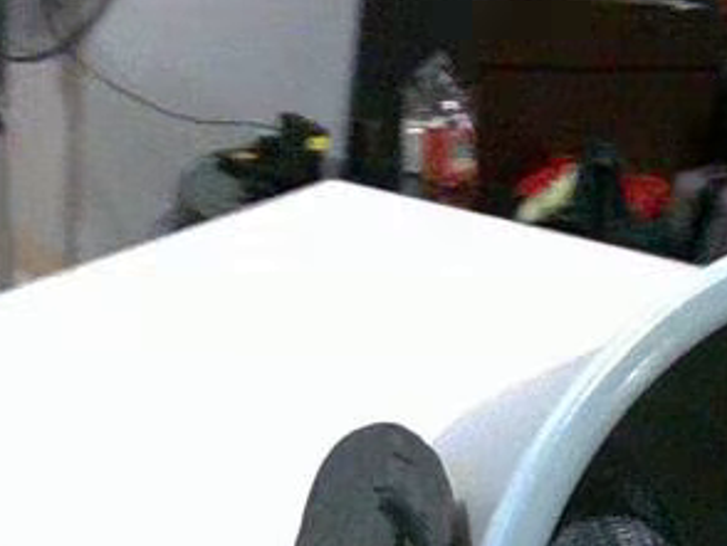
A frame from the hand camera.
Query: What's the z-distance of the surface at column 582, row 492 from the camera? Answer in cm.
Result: 7.1 cm.
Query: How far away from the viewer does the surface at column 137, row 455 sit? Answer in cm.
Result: 49.0 cm.
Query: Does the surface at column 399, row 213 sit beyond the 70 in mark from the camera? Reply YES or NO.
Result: NO.
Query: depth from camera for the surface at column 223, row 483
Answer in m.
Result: 0.476 m.
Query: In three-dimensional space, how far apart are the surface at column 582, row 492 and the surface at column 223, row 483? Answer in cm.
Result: 42.2 cm.
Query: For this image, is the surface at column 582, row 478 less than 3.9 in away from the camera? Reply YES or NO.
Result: YES.
